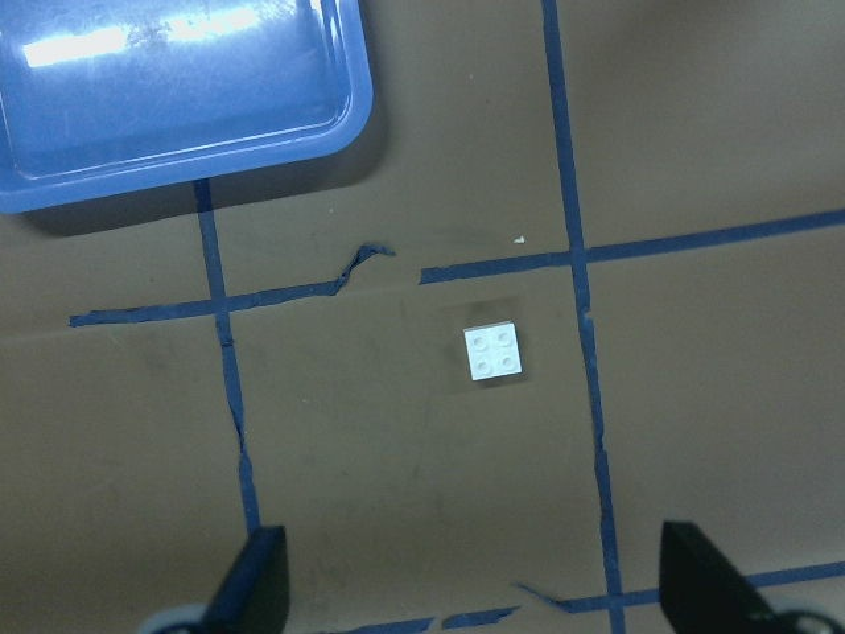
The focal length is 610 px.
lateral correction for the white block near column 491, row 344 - Right
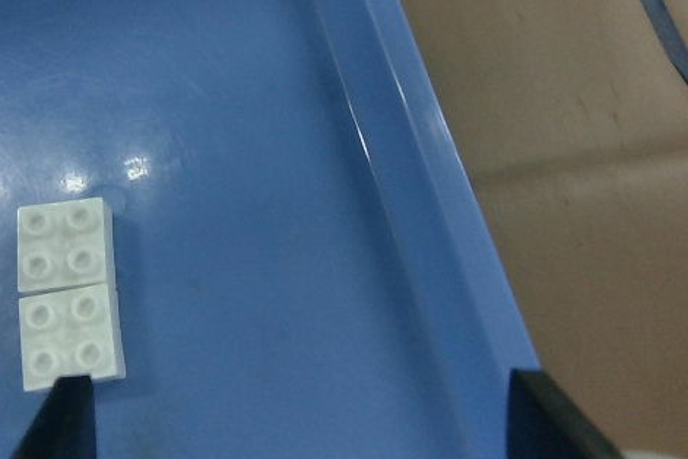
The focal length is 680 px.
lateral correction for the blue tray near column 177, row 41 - Left
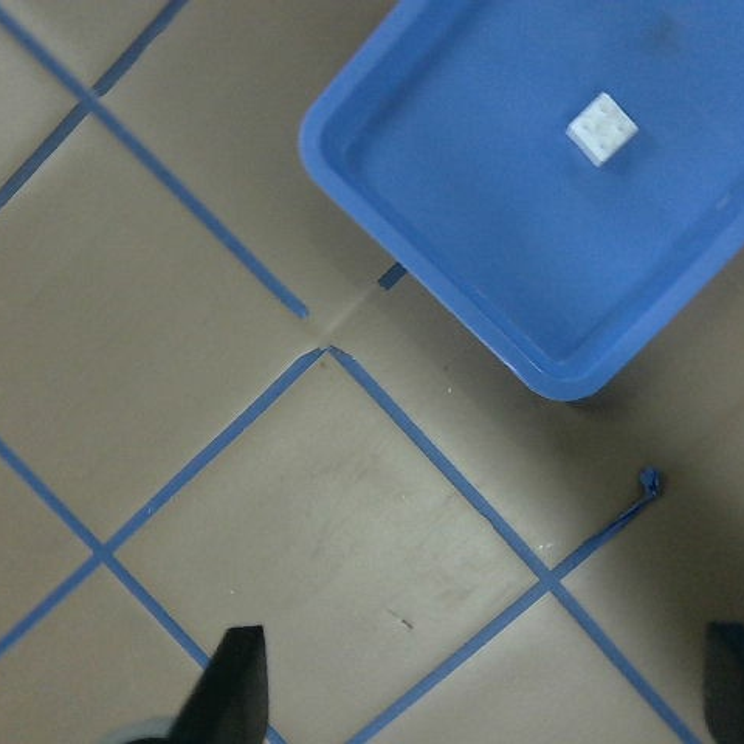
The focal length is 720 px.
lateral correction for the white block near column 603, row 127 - Right
